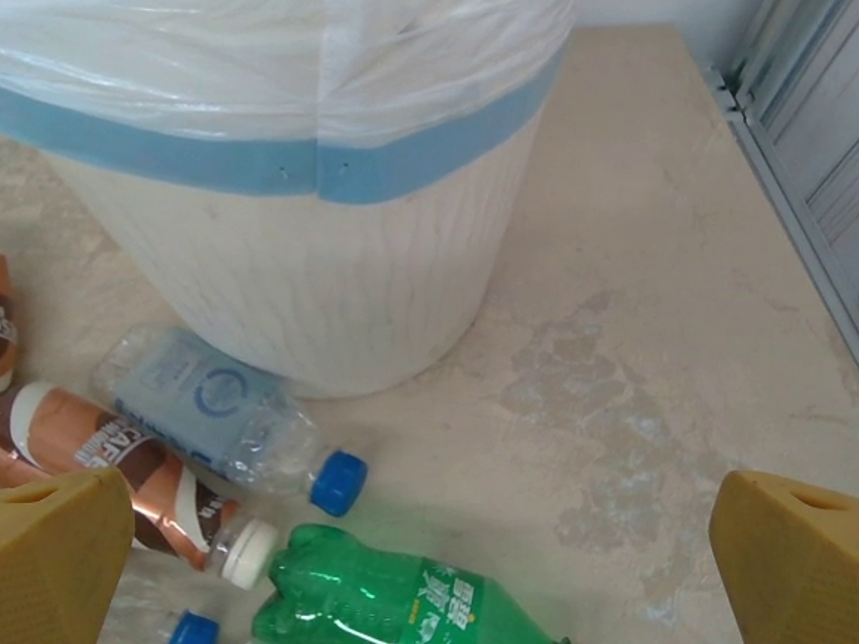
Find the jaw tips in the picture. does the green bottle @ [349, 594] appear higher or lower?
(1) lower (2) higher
1
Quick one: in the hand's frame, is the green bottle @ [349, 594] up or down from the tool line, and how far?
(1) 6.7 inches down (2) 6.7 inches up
1
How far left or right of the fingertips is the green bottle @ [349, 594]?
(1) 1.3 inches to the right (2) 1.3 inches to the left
2
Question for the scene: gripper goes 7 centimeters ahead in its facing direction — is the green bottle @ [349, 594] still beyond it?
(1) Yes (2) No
1
